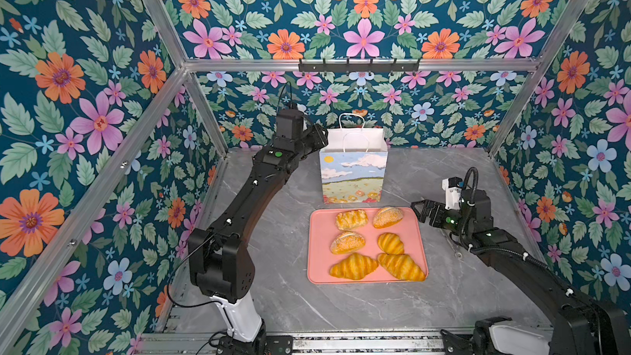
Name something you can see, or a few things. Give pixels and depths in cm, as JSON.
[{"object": "braided bread loaf", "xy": [346, 220], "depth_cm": 96.3}]
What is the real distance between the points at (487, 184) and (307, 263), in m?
0.76
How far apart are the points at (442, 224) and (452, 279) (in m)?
0.24
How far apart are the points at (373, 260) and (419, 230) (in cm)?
20.1
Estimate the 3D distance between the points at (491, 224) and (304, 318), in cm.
57.0
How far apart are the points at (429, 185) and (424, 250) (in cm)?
29.1
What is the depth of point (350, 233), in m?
0.93
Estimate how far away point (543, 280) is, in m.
0.49
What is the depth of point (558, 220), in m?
0.91
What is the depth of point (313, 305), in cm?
83.9
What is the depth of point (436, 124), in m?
1.17
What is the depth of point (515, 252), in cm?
55.1
